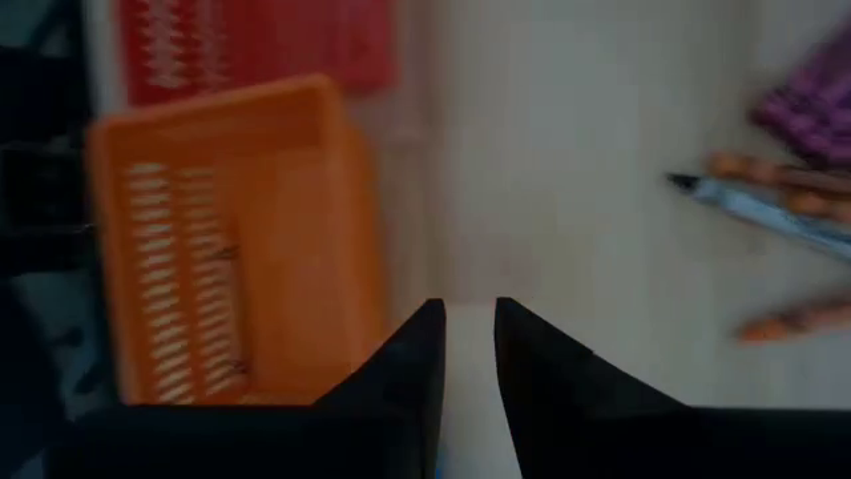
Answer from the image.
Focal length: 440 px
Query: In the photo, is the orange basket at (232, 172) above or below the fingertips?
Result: The orange basket at (232, 172) appears above the fingertips in the photo.
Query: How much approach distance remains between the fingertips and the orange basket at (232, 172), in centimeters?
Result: Approx. 12.6 centimeters.
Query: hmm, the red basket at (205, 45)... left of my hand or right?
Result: For the red basket at (205, 45), it's left.
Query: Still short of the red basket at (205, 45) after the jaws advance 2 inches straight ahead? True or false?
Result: True
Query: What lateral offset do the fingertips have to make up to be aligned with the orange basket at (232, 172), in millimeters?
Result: My estimate is 112 millimeters to the left.
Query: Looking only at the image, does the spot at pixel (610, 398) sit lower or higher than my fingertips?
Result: In the image, the spot at pixel (610, 398) appears lower than the fingertips.
